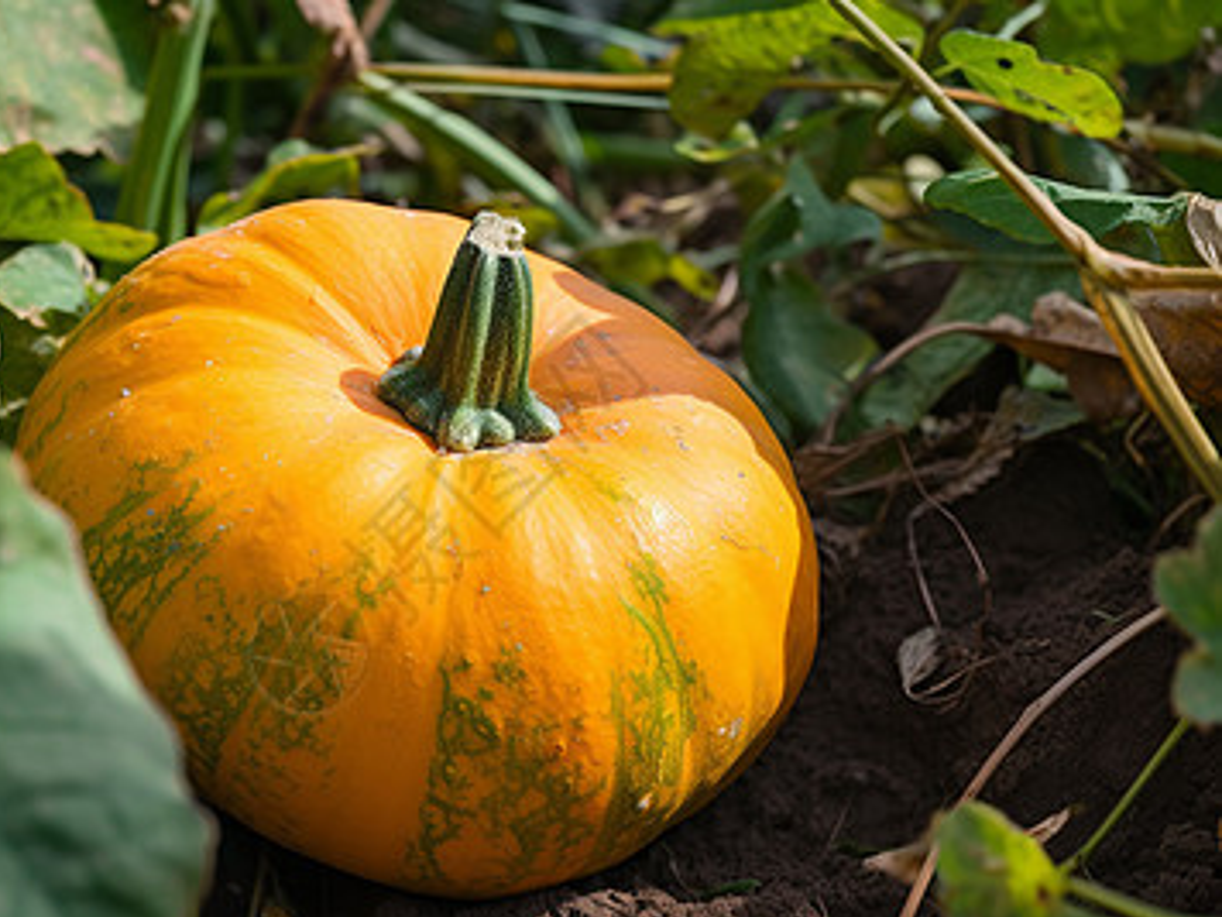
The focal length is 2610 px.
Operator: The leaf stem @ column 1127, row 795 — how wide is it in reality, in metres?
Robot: 0.004
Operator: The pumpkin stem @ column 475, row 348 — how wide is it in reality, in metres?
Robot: 0.041
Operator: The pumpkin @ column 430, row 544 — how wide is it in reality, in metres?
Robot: 0.258
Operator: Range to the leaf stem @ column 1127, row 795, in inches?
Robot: 31.1
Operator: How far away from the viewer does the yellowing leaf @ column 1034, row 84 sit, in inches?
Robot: 38.5
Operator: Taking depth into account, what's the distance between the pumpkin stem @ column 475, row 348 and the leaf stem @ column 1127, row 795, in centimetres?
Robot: 25.3
